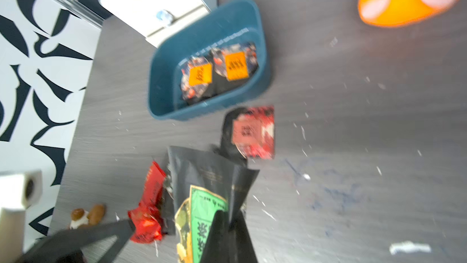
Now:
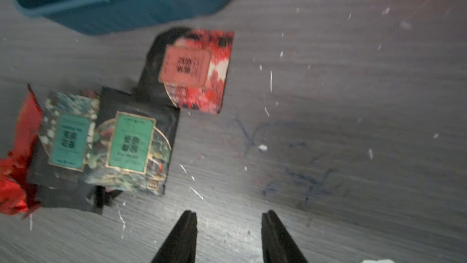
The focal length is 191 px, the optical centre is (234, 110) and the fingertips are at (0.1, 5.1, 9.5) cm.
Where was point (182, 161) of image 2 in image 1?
[254, 193]
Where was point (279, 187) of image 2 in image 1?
[323, 202]
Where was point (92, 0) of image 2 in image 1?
[196, 107]
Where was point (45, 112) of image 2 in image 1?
[168, 172]
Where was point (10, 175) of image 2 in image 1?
[151, 215]
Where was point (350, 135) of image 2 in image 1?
[363, 160]
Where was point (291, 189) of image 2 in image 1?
[331, 202]
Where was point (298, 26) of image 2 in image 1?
[314, 96]
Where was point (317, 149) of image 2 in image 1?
[343, 172]
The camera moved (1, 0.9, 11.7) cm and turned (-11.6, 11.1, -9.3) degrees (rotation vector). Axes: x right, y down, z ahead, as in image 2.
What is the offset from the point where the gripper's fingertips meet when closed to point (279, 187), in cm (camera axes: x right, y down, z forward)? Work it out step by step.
In image 1: (323, 202)
Lens distortion: small, but non-square pixels can throw off triangulation
Estimated depth: about 16.0 cm
Right of the camera: about 3.8 cm
Down from the camera: about 6.1 cm
Offset = (right, down, depth) - fingertips = (3.8, 6.1, 16.0) - (0.1, 5.1, 9.5) = (3.7, 1.0, 6.5) cm
Would closing now pinch that exact spot? no
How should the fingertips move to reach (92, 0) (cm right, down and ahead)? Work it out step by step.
In image 1: (196, 107)
Lens distortion: small
Corrected for the turn = (196, 107) rotated by (11.6, -11.1, 9.3) degrees = (158, 56)
Disparity in x = 158 - 92 = 66 px
Pixels from centre = 158 - 234 = -76 px
Depth = (focal length * move right - pixels from centre * move ahead) / disparity = (191 * 1 - (-76) * 11.7) / 66 = (191 - (-889.2)) / 66 = 1080.2 / 66 = 16.4 cm
Right of the camera: about -12.2 cm
Down from the camera: about -8.8 cm
Offset = (right, down, depth) - fingertips = (-12.2, -8.8, 16.4) - (0.1, 5.1, 9.5) = (-12.3, -13.9, 6.9) cm
Would closing now pinch that exact spot? no
